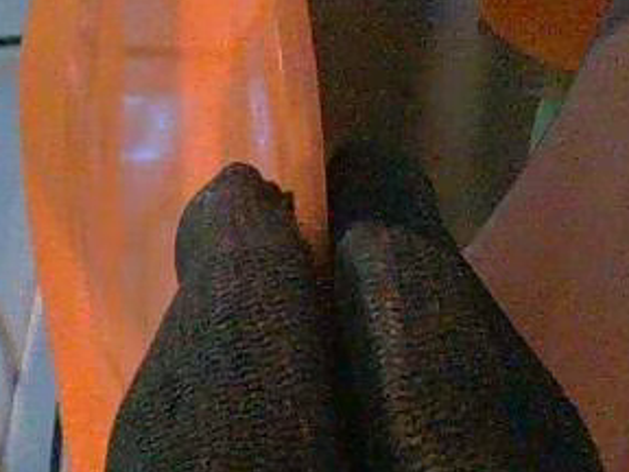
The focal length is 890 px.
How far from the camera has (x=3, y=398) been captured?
550 millimetres

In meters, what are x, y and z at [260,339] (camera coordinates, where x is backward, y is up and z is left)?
(-0.069, -0.008, 0.004)

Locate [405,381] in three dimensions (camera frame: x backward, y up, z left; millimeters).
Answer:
(-65, -10, -6)

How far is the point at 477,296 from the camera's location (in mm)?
72

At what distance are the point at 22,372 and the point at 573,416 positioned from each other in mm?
526

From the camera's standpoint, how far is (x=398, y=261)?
2.87 inches

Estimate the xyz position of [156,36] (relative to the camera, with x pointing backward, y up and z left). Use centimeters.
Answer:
(-18.9, 4.3, 3.5)

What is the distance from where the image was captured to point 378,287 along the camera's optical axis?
71mm

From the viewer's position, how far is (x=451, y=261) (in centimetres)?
7.5

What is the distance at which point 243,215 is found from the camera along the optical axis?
3.23 inches

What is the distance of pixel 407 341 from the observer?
6.7cm

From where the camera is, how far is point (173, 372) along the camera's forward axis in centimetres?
6.8

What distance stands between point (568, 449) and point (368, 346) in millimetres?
15

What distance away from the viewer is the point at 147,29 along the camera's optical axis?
0.193 metres
